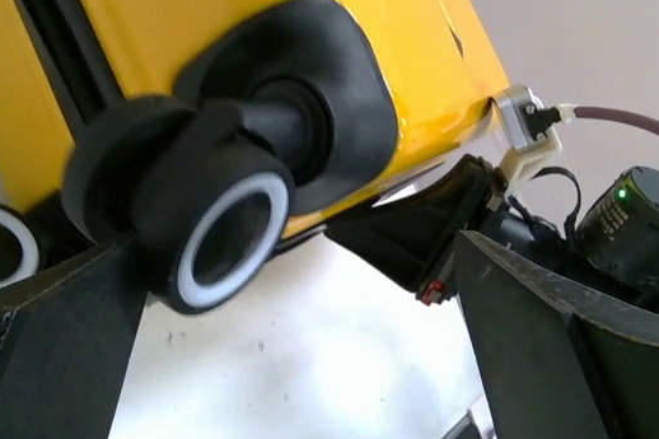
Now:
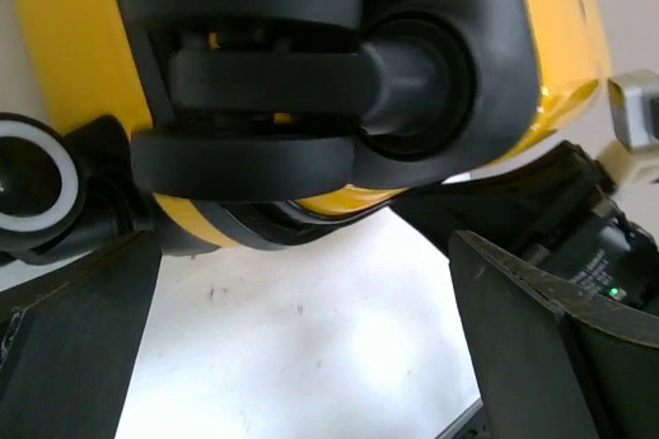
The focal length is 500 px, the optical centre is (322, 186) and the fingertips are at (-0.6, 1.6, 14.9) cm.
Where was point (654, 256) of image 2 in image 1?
[557, 241]
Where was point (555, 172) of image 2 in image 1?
[455, 181]
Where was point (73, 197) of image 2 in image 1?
[34, 263]
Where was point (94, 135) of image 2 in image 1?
[50, 210]
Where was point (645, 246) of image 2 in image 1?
[548, 234]
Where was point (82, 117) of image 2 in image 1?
[37, 196]
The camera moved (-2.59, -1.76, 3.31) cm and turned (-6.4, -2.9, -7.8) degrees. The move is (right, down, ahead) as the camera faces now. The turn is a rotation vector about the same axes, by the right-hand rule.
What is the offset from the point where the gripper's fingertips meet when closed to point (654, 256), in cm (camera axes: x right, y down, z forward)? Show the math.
Match in image 1: (557, 241)
Lens distortion: small
With the camera's turn undone = (557, 241) rotated by (6.4, 2.9, 7.8) degrees = (580, 219)
Shift in x = 580 − 654 = -74 px
Pixels from centre = 580 − 322 = 258 px
Depth = (focal length × move right − pixels from centre × move ahead) / shift = (500 × (-2.59) − 258 × 3.31) / (-74) = (-1295 − 853.98) / (-74) = -2148.98 / (-74) = 29.0 cm
Right of the camera ≈ 19.5 cm
Down from the camera ≈ 4.1 cm
Offset = (right, down, depth) − fingertips = (19.5, 4.1, 29.0) − (-0.6, 1.6, 14.9) = (20.1, 2.5, 14.1) cm
Would closing now pinch that exact spot? no
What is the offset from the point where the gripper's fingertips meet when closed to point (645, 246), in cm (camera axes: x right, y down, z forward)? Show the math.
Match in image 1: (548, 234)
Lens distortion: small
With the camera's turn undone = (548, 234) rotated by (6.4, 2.9, 7.8) degrees = (572, 211)
Shift in x = 572 − 645 = -73 px
Pixels from centre = 572 − 322 = 250 px
Depth = (focal length × move right − pixels from centre × move ahead) / shift = (500 × (-2.59) − 250 × 3.31) / (-73) = (-1295 − 827.5) / (-73) = -2122.5 / (-73) = 29.1 cm
Right of the camera ≈ 19.0 cm
Down from the camera ≈ 3.5 cm
Offset = (right, down, depth) − fingertips = (19.0, 3.5, 29.1) − (-0.6, 1.6, 14.9) = (19.6, 1.9, 14.2) cm
Would closing now pinch that exact spot? no
